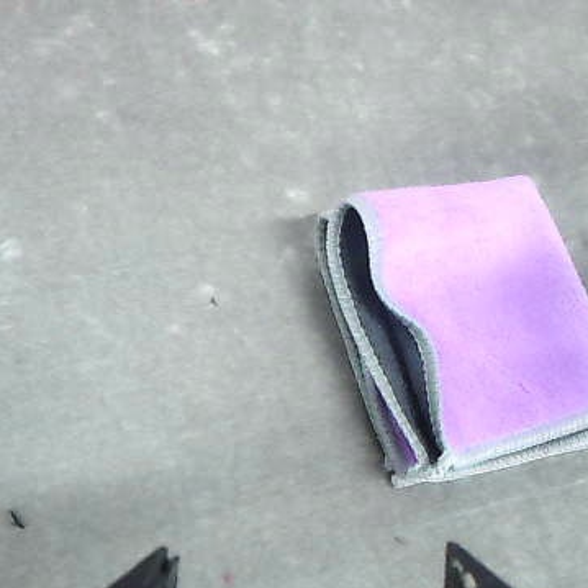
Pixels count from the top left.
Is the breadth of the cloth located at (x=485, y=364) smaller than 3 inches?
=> no
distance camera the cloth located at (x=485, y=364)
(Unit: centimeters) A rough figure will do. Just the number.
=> 30
